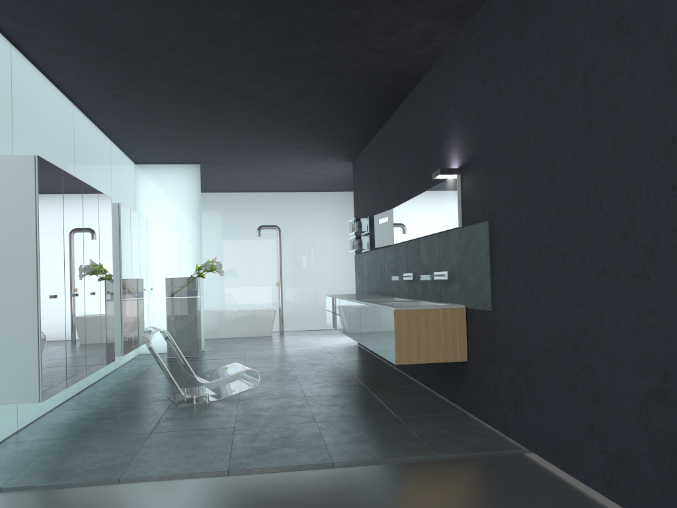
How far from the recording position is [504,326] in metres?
4.96

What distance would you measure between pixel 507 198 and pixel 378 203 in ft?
16.6

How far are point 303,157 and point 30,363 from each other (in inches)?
286

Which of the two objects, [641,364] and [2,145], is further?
[2,145]

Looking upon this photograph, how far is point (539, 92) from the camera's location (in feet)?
14.0

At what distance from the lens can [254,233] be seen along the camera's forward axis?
15.7m

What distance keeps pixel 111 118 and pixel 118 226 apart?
5.11 ft

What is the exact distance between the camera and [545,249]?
4219mm

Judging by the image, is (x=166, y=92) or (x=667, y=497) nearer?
(x=667, y=497)

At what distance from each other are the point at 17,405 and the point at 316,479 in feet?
10.9

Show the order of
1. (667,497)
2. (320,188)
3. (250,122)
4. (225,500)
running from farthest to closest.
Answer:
(320,188) → (250,122) → (225,500) → (667,497)

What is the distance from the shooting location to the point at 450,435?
5077 millimetres

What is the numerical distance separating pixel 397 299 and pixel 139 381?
3866 mm

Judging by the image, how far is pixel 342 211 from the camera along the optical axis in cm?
1610

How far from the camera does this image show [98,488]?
406 centimetres

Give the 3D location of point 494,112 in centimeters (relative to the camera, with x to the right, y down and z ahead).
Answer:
(134, -133, 504)

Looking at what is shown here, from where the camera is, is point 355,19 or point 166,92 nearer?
point 355,19

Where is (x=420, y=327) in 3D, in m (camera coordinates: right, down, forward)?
(0.80, 0.59, 5.76)

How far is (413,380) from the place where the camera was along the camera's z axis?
784cm

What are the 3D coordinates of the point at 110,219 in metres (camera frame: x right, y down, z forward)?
(-3.07, -0.64, 7.89)

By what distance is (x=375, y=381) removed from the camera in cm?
782

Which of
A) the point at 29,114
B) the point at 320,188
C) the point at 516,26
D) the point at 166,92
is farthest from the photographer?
the point at 320,188

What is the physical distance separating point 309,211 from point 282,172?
9.90 feet
